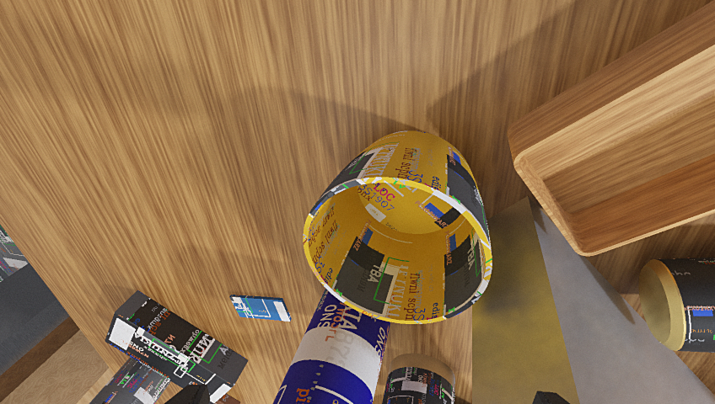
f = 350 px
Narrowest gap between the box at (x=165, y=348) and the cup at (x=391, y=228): 287 millimeters
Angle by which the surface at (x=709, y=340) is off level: 1°
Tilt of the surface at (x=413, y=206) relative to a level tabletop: 0°
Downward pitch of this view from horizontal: 54°
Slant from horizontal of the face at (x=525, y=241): 90°
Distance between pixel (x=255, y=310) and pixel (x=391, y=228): 195 millimeters
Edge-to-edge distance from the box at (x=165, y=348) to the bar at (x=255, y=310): 78 millimeters
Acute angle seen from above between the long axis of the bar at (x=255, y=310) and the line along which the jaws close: 13°
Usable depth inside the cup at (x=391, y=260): 74 millimeters
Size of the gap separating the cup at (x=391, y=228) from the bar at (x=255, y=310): 147 millimeters
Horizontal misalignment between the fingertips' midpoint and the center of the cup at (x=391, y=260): 20 millimeters
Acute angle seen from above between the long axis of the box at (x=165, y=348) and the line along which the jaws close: 33°
